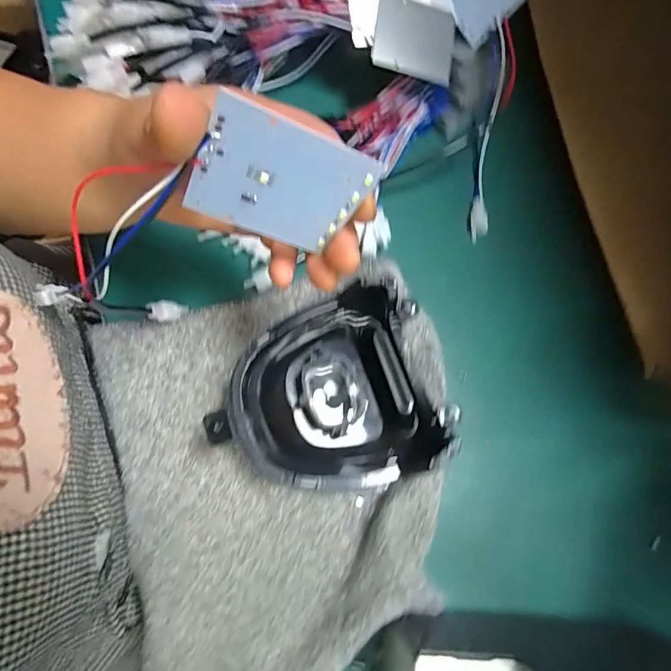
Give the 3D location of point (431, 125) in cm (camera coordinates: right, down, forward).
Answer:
(8.8, -19.3, 41.7)

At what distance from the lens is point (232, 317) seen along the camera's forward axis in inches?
13.86

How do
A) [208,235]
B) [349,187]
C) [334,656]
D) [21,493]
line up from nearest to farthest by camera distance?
[349,187], [21,493], [334,656], [208,235]

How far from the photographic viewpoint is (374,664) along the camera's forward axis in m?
0.298

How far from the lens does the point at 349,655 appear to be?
0.917 feet

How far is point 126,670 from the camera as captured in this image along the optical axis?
442mm

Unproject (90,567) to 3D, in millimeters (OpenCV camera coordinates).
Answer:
(-145, 138, 269)

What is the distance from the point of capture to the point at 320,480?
0.946 ft

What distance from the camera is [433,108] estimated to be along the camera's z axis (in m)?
0.410

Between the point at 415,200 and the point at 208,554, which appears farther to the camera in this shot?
the point at 415,200

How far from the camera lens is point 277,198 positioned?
7.86 inches

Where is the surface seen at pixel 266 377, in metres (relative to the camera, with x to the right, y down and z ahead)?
(-0.049, 0.030, 0.321)

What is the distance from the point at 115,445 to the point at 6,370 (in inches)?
3.82

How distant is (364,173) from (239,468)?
0.227 metres

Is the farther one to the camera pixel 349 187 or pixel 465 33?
pixel 465 33

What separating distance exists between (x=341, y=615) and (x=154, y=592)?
12.3 centimetres

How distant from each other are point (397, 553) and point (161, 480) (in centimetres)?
16.8

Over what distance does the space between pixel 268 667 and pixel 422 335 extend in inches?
9.77

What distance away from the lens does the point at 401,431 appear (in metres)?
0.321

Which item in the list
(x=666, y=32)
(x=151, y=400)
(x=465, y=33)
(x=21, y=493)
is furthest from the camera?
(x=666, y=32)

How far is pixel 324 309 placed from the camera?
0.327 m

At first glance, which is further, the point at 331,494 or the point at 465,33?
the point at 465,33

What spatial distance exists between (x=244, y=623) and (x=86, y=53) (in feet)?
1.438
